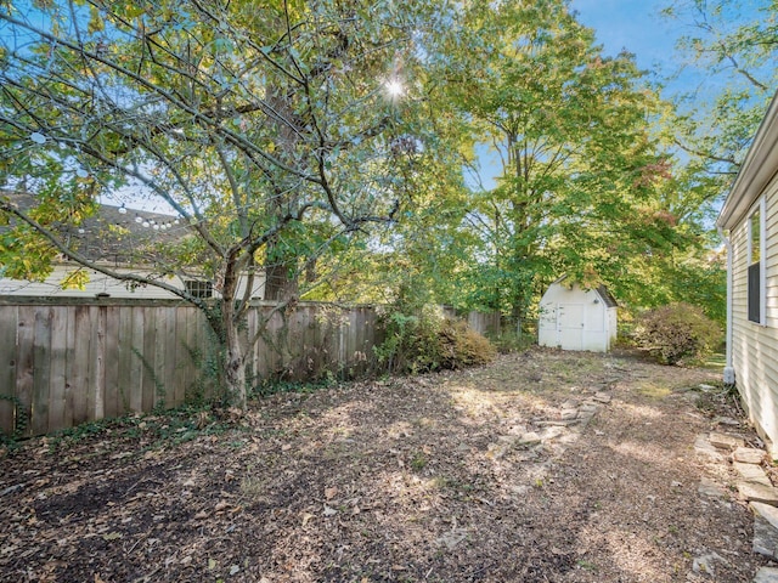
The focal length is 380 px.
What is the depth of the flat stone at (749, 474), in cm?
310.2
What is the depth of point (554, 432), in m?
4.10
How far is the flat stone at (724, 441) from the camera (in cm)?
384.5
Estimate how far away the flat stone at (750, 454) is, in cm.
344.3
